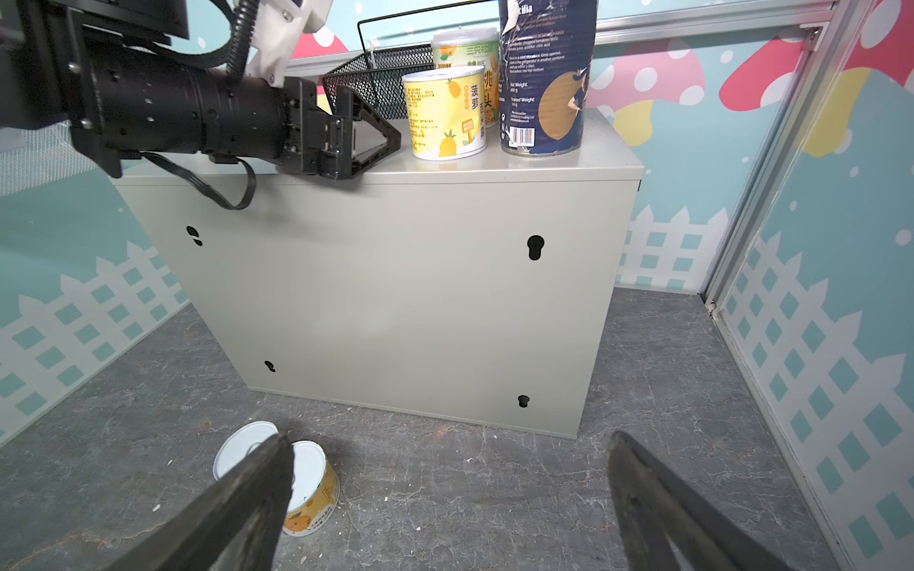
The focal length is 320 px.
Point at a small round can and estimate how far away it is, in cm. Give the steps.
Pixel: (442, 92)
Edge pixels: (408, 118), (482, 109)
Apparent size = √((482 - 408)² + (118 - 109)²) = 75 px
True size ≈ 6.6 cm
Depth = focal length × true size / apparent size = 320 × 6.6 / 75 = 28.2 cm
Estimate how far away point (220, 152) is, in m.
0.236
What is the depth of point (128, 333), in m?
0.721
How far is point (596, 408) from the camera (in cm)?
46.7
